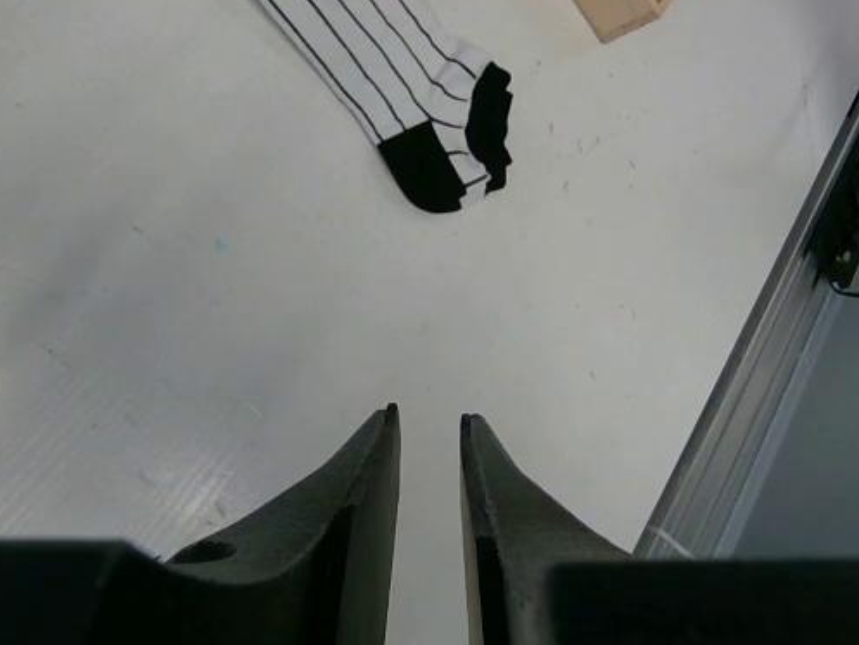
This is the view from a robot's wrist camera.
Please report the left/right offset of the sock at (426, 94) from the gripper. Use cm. left 1.4
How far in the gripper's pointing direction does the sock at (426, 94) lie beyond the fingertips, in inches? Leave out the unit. 10.6
